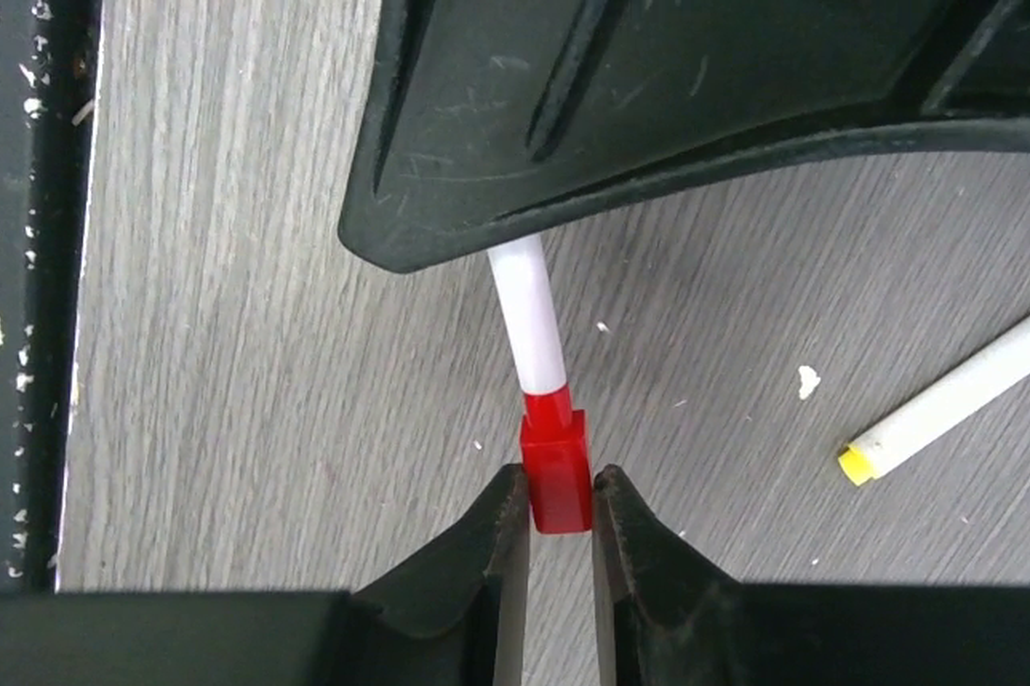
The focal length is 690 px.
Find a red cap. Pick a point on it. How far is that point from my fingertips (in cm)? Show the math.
Where the fingertips would meet: pixel (556, 476), depth ~ 14.9 cm
Red cap: pixel (552, 422), depth ~ 13.4 cm
Forward = object depth - fingertip depth = 13.4 - 14.9 = -1.5 cm
Right of the fingertips ~ 0.0 cm
Down from the fingertips ~ -1.2 cm
Straight-line distance = sqrt(forward**2 + right**2 + down**2) = sqrt((-1.5)**2 + 0.0**2 + (-1.2)**2) = 1.9 cm
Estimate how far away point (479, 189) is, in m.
0.102
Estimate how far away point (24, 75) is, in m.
0.148
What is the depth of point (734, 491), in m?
0.215
